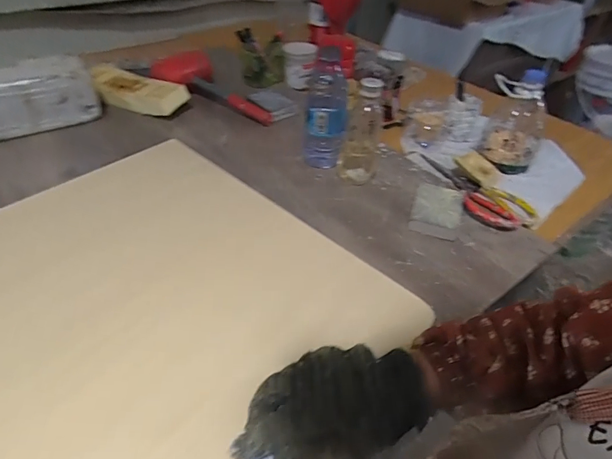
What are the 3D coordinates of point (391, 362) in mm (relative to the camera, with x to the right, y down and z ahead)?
(70, 109, 305)

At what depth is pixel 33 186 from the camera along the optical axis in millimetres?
587

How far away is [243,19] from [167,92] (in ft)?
2.32

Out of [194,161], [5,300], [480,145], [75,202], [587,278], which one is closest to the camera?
[5,300]

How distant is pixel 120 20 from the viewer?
1.06 m

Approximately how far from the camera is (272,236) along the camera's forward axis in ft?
1.76

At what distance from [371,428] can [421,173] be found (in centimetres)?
49.1

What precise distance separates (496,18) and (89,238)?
4.716 feet

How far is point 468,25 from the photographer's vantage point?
1.29 m

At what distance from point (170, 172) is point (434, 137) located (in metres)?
0.50

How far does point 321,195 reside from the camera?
0.60 metres

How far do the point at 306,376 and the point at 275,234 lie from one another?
26.9 cm

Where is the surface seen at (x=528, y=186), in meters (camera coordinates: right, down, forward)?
(0.405, -0.079, 0.677)

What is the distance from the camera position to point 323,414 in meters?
0.27

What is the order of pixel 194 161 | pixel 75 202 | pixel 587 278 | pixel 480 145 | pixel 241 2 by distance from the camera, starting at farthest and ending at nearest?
pixel 587 278 → pixel 241 2 → pixel 480 145 → pixel 194 161 → pixel 75 202

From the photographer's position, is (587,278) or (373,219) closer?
(373,219)

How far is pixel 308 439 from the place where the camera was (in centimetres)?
27.0

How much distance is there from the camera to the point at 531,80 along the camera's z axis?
2.014 feet

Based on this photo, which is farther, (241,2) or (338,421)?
(241,2)

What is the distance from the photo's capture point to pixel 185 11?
3.588 ft

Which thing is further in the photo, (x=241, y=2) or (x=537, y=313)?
(x=241, y=2)

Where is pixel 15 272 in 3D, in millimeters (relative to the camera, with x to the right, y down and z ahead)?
(-353, 52, 453)

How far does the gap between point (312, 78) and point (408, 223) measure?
0.52m
